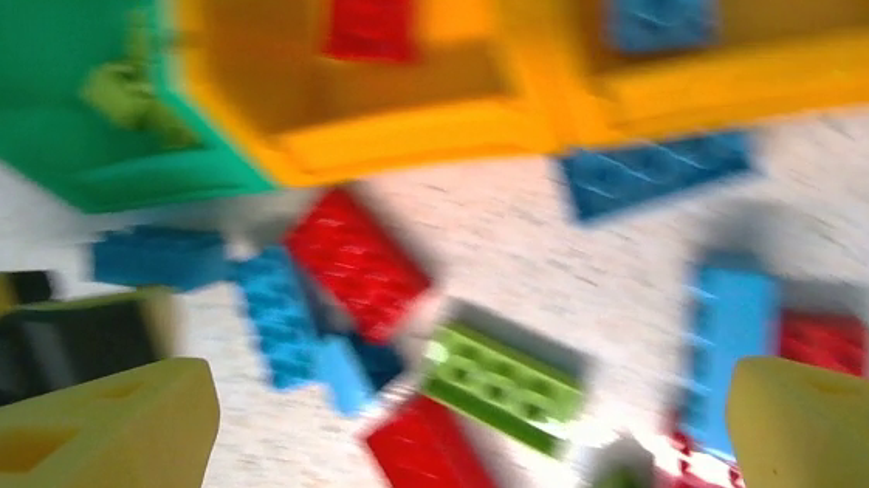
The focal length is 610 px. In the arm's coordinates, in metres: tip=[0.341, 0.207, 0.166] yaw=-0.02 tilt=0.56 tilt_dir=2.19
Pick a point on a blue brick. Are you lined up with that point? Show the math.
Blue brick: pixel (611, 180)
Going straight down, the gripper lands at: (605, 241)
Offset right in the image: about 0.004 m
Offset up in the image: about 0.026 m
Image right, in the arm's axes = (cos(yaw), sin(yaw)) = (cos(-0.02), sin(-0.02)) = (1.000, -0.020)
Image up, in the arm's axes = (-sin(yaw), cos(yaw)) = (0.020, 1.000)
Move = offset right * image right + offset up * image up = 0.004 * (1.000, -0.020) + 0.026 * (0.020, 1.000) = (0.005, 0.026) m
Target = tip + move = (0.341, 0.207) + (0.005, 0.026) = (0.346, 0.233) m
Length of the move = sqrt(0.005^2 + 0.026^2) = 0.026 m
Lined up (within 0.02 m)? 0.026 >= 0.02, so no
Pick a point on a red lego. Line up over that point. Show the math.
Red lego: pixel (422, 451)
Going straight down, the gripper lands at: (605, 241)
Offset right in the image: about -0.071 m
Offset up in the image: about -0.086 m
Image right, in the arm's axes = (cos(yaw), sin(yaw)) = (cos(-0.02), sin(-0.02)) = (1.000, -0.020)
Image up, in the arm's axes = (-sin(yaw), cos(yaw)) = (0.020, 1.000)
Move = offset right * image right + offset up * image up = -0.071 * (1.000, -0.020) + (-0.086) * (0.020, 1.000) = (-0.073, -0.085) m
Target = tip + move = (0.341, 0.207) + (-0.073, -0.085) = (0.268, 0.122) m
Length of the move = sqrt((-0.073)^2 + (-0.085)^2) = 0.112 m
Lined up before the move (within 0.02 m)? 0.112 >= 0.02, so no
